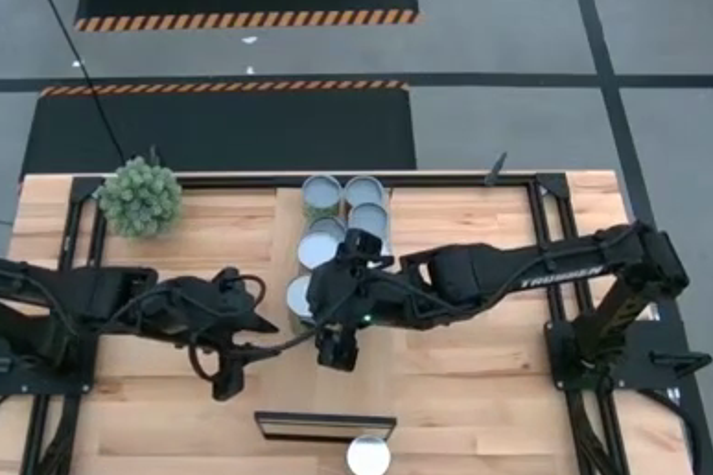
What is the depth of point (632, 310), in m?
0.782
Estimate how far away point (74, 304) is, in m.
0.681
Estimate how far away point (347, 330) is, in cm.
74.6
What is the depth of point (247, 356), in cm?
77.1
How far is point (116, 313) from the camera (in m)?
0.694
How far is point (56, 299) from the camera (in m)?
0.681
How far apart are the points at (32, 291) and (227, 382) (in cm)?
25.3
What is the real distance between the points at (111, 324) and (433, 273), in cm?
37.4
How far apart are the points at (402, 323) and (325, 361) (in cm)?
11.5
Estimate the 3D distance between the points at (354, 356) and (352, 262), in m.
0.120
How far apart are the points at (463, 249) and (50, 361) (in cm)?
65.0
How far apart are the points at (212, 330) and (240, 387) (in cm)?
8.0
